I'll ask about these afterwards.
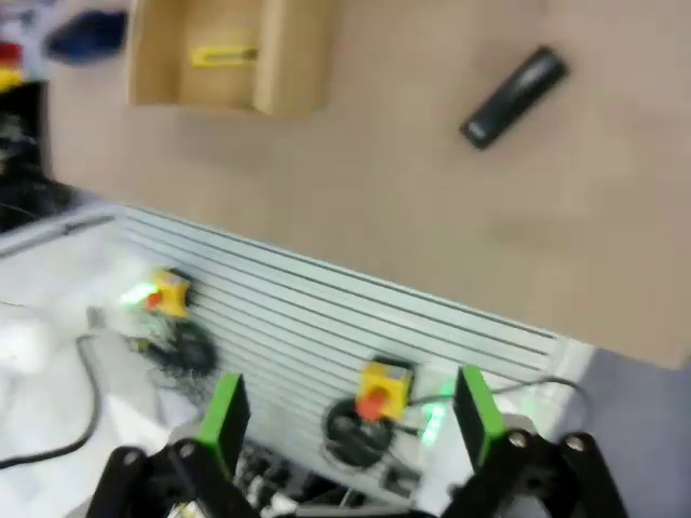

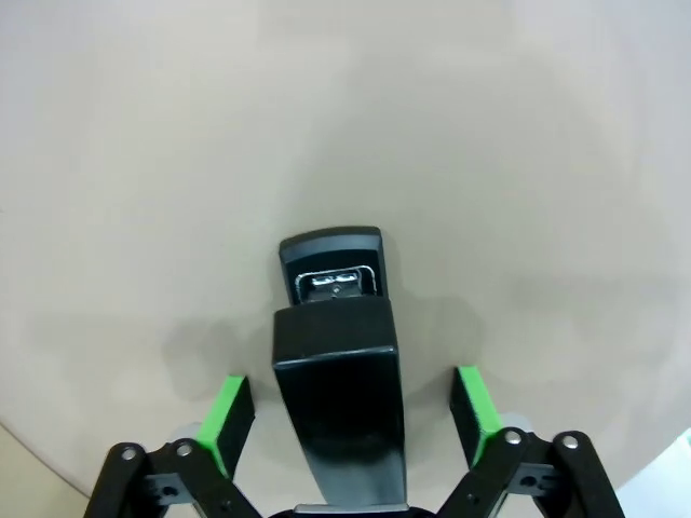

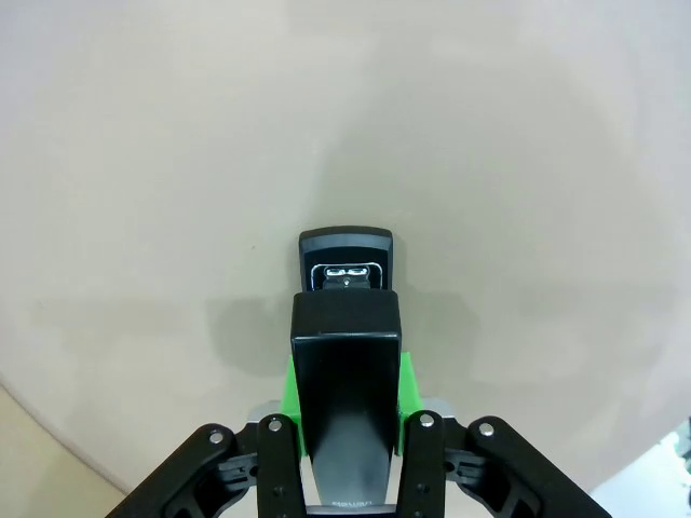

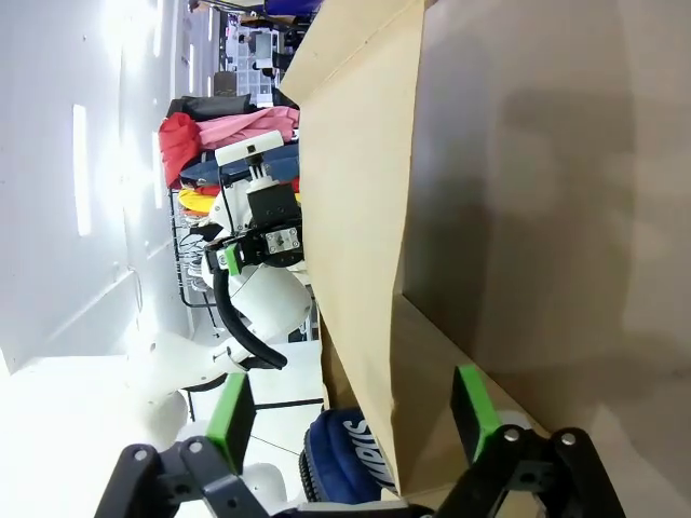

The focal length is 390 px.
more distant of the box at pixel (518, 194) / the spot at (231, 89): The spot at (231, 89).
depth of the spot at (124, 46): 3344 mm.
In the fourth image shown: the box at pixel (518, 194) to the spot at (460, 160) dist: 67 mm.
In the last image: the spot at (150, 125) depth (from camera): 4471 mm.
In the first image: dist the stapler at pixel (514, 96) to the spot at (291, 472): 911 mm.
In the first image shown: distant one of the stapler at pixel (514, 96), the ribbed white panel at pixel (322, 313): The ribbed white panel.
